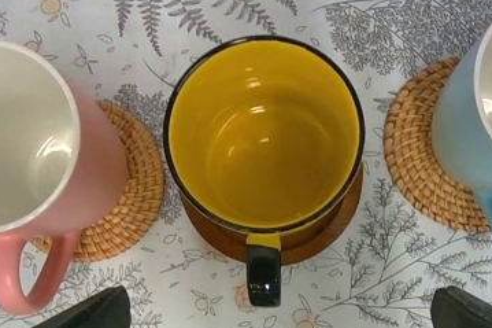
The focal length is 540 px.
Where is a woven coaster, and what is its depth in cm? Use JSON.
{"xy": [435, 194], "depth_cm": 32.1}
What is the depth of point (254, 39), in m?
0.238
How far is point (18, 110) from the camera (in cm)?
27.5
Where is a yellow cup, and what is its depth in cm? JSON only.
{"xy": [265, 117], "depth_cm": 31.7}
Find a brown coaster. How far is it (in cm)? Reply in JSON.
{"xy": [221, 240], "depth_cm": 32.0}
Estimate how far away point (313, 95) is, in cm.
28.2
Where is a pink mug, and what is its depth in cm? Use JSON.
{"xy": [2, 151], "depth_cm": 28.8}
